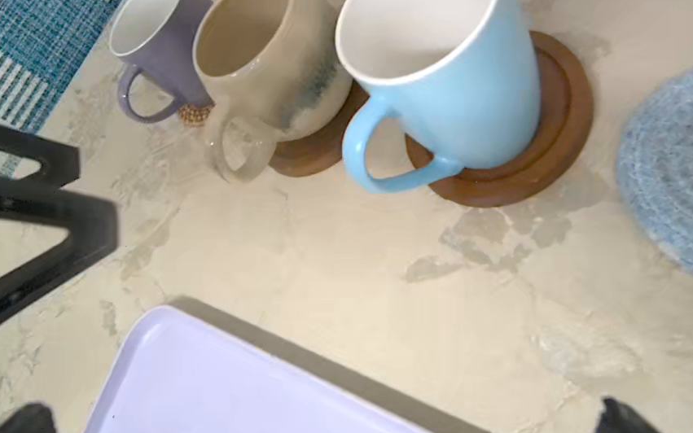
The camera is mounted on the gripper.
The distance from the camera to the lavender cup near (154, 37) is 41.2cm.
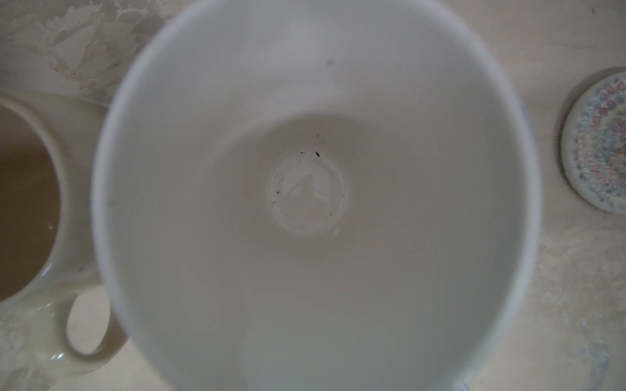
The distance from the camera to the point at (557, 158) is 17.8cm.
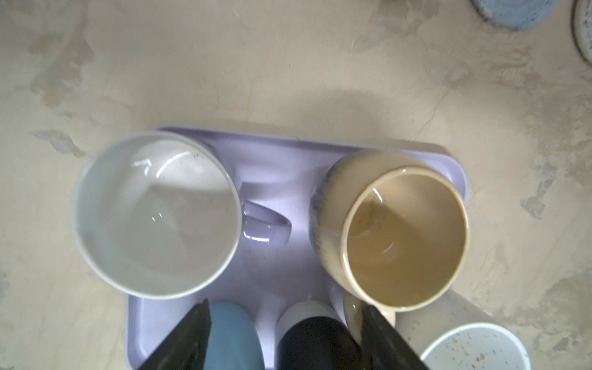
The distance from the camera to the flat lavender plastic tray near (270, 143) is 21.5cm.
